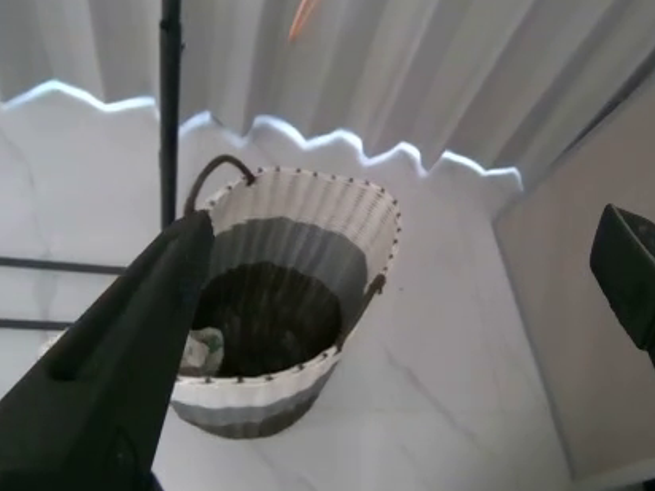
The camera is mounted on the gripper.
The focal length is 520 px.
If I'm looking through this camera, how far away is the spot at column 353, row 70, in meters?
About 1.360 meters
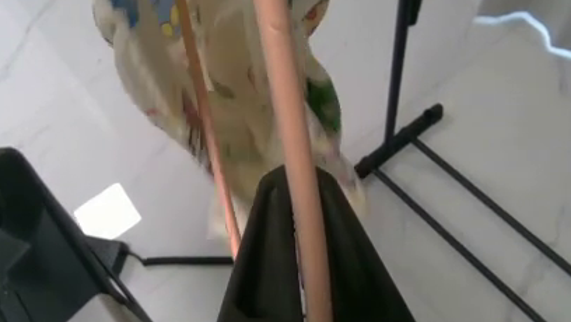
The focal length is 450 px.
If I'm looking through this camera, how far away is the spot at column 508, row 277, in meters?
About 1.065 meters
